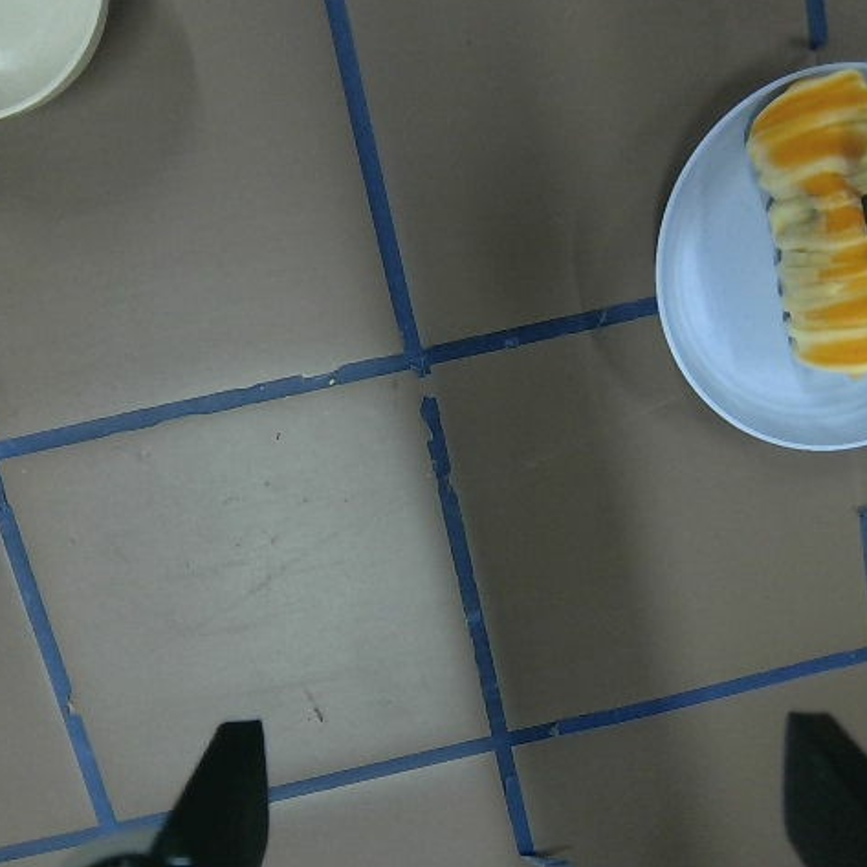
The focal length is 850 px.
Relative to the end effector, the bread falls on the right.
Along the gripper's pointing direction, the bread lies ahead of the fingertips by 280 mm.
In the wrist camera image, the vertical offset of the bread from the gripper's pointing line is 128 mm up.
